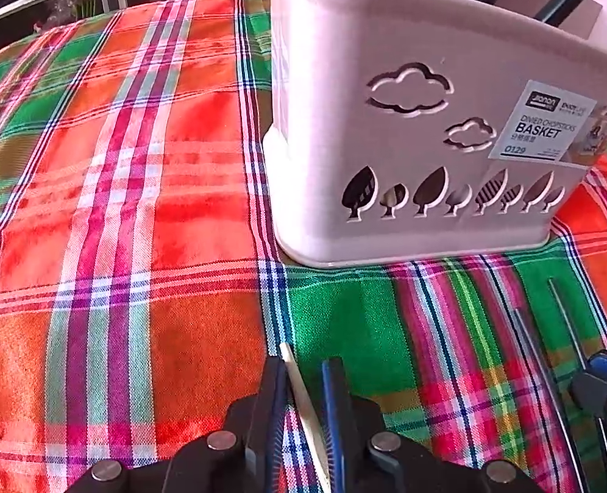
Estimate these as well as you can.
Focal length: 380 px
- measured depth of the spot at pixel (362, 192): 13.1 cm
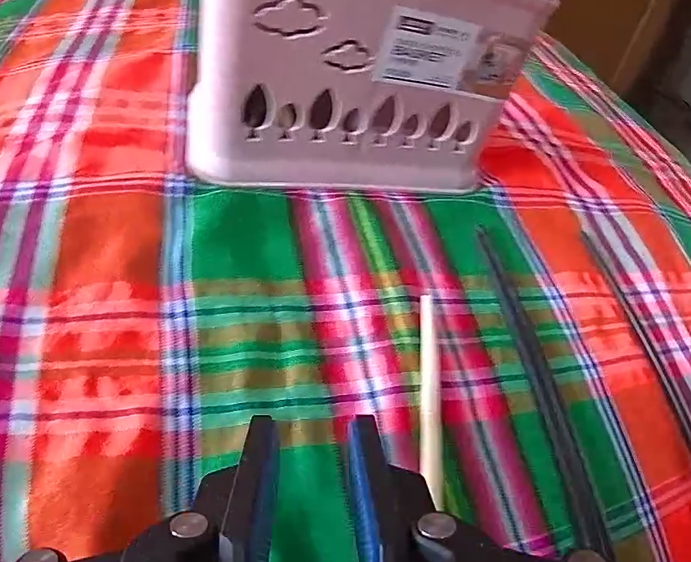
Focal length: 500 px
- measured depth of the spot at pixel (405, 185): 23.7 cm
